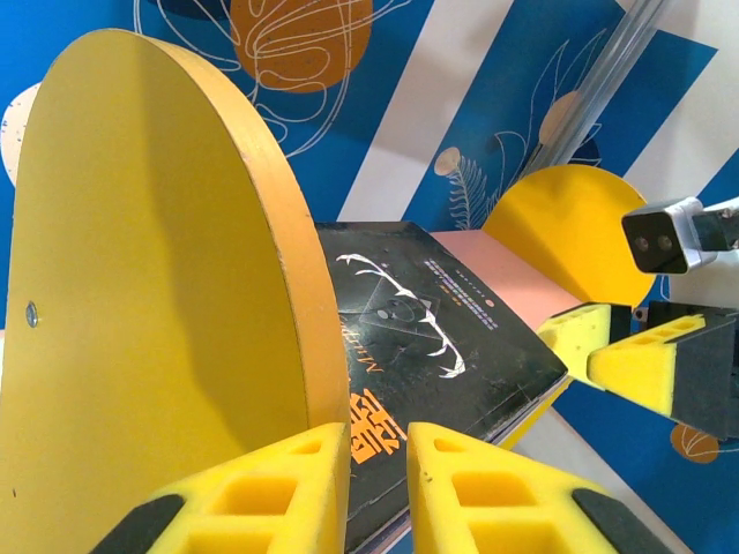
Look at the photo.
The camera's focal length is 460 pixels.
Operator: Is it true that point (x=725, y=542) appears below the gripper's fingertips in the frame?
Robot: Yes
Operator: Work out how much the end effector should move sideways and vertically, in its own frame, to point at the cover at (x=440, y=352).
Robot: Right by 1.2 inches, down by 2.2 inches
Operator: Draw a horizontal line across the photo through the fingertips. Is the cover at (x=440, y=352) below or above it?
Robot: Above
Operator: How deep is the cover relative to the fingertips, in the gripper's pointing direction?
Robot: About 4.4 inches
